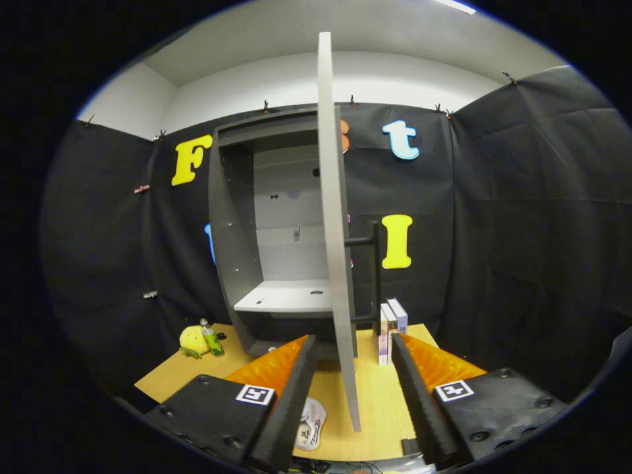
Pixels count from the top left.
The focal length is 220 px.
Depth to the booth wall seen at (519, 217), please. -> 504 mm
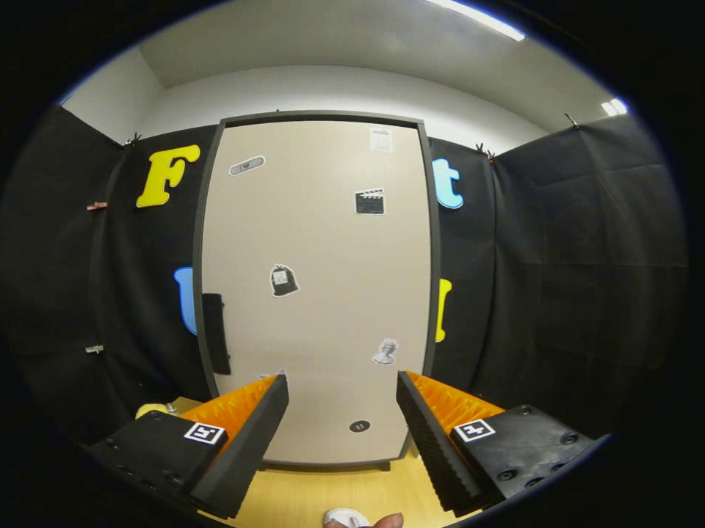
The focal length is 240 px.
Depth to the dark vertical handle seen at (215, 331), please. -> 314 mm
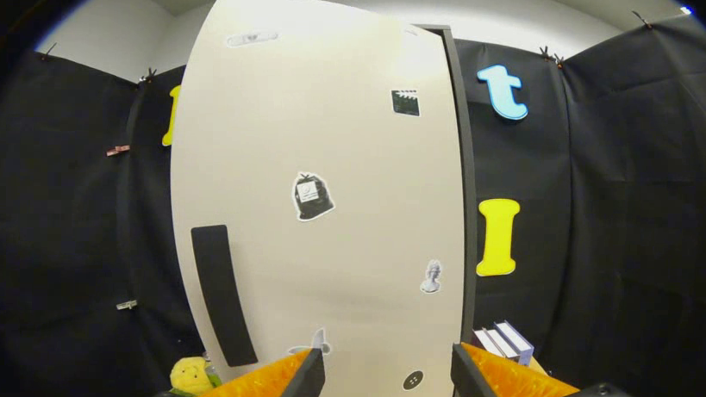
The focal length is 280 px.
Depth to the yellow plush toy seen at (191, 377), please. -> 484 mm
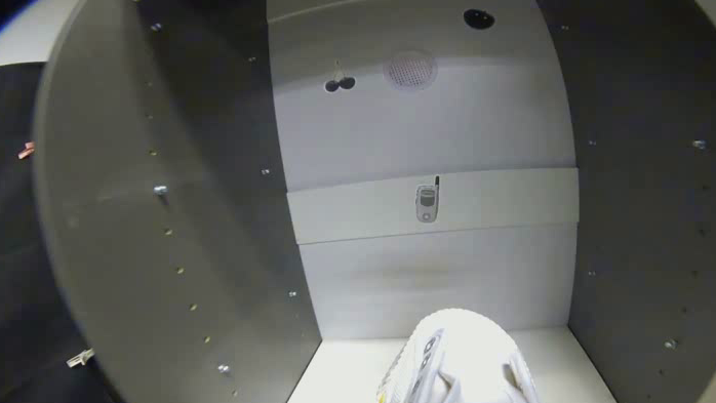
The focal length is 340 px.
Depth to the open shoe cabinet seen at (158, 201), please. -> 204 mm
